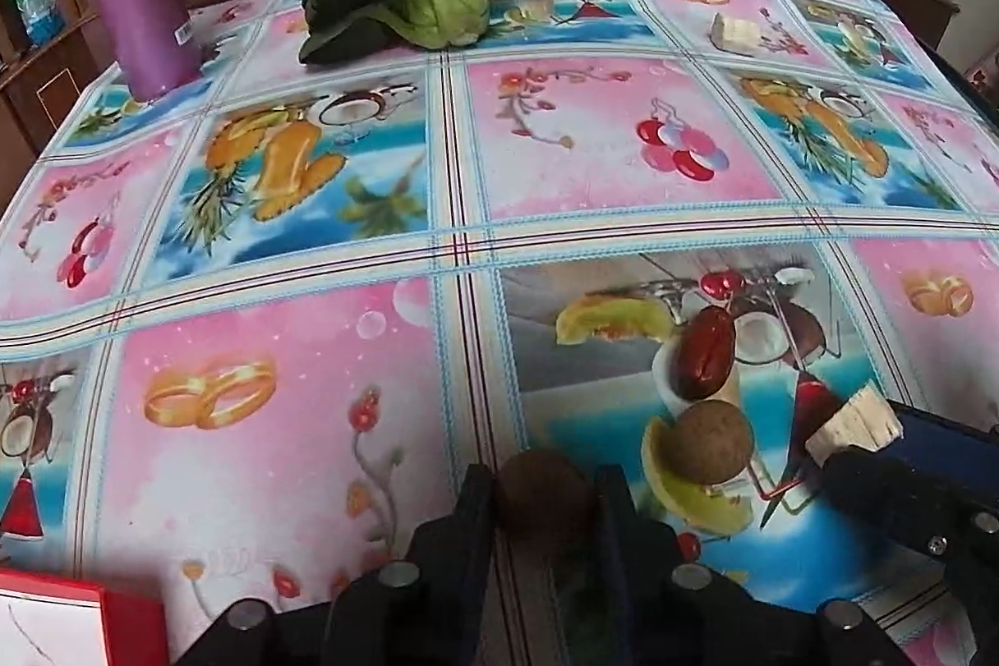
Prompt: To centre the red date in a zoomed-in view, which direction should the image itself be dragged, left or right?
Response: left

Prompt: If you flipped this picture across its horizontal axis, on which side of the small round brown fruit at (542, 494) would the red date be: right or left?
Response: right

